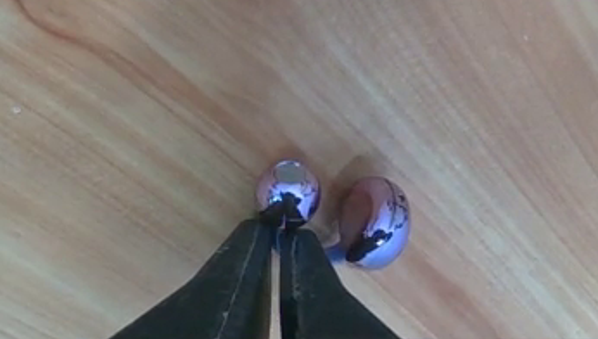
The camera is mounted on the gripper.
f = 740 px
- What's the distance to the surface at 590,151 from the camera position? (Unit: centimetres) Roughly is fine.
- The range from the camera to the surface at 590,151 is 17 centimetres.
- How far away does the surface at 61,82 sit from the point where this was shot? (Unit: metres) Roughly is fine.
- The range from the camera to the surface at 61,82 is 0.12 metres.
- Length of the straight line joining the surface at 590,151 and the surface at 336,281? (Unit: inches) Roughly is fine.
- The 3D distance between the surface at 590,151 and the surface at 336,281 comes to 3 inches.
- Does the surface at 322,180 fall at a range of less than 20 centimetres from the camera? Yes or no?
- yes
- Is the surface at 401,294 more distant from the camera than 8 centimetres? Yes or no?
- yes
